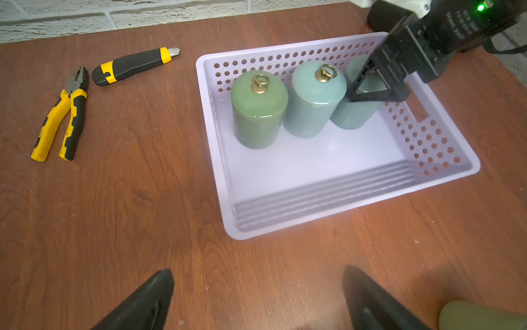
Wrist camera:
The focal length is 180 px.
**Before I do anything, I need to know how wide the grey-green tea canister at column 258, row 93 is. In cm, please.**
Approximately 7.0 centimeters.

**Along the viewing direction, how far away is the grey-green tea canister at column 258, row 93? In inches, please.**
Approximately 9.7 inches.

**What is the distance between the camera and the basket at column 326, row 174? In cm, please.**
Approximately 31.1 centimeters.

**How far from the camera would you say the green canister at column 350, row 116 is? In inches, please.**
Approximately 12.3 inches.

